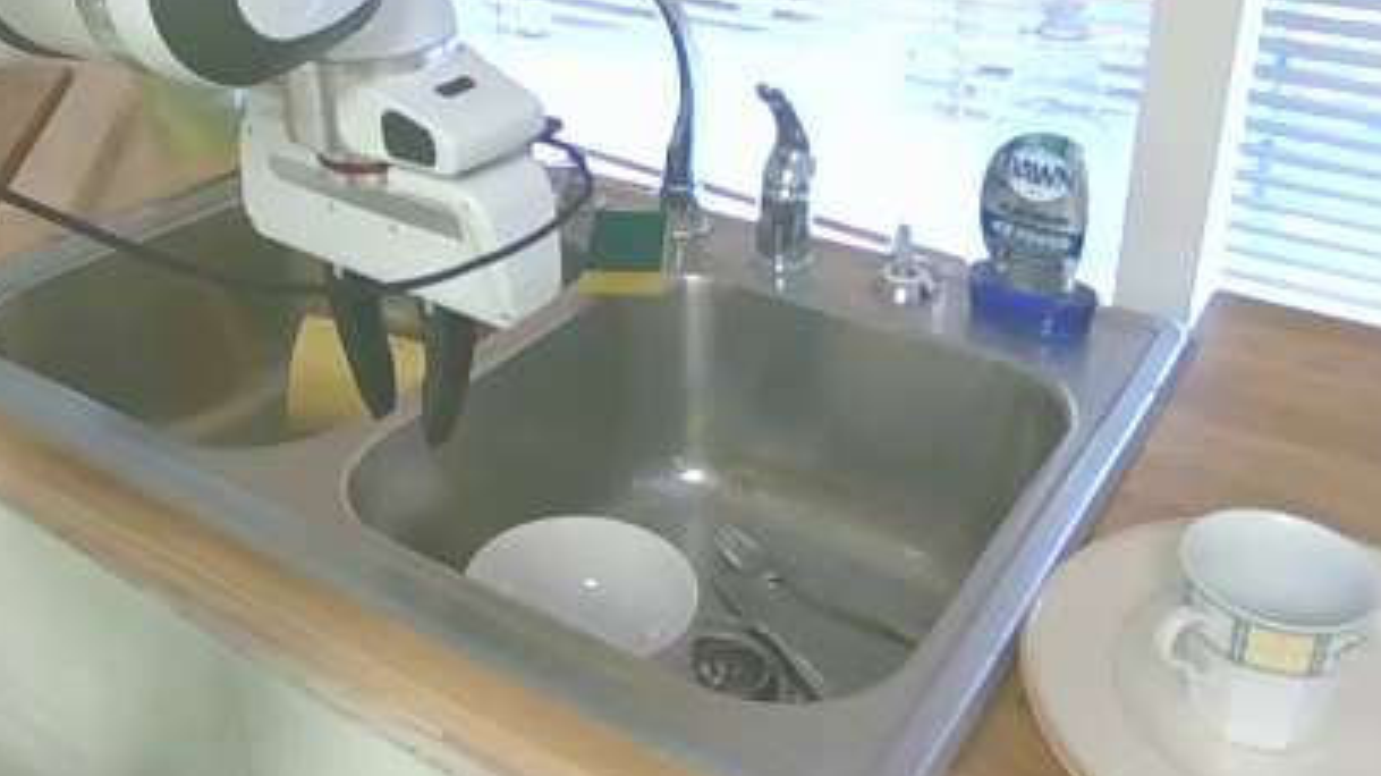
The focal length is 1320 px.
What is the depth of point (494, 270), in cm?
60.5
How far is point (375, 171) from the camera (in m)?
0.63
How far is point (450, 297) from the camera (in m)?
0.64
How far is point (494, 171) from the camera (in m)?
0.61
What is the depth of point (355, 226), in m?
0.67
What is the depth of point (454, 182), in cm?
59.5
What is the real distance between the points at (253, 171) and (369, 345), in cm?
11.1
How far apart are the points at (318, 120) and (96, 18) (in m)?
0.12
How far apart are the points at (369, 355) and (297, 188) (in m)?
0.10
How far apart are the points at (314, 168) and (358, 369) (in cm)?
11.9
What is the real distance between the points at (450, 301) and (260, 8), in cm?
18.5
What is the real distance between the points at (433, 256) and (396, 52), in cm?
10.0
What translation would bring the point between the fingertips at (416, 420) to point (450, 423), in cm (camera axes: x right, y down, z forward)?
2.2, -0.2, -2.7
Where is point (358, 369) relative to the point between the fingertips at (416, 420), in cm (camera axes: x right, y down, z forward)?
-3.1, -2.8, -0.3
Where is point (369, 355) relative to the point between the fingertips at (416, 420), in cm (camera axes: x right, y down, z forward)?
-2.5, -3.6, -0.8
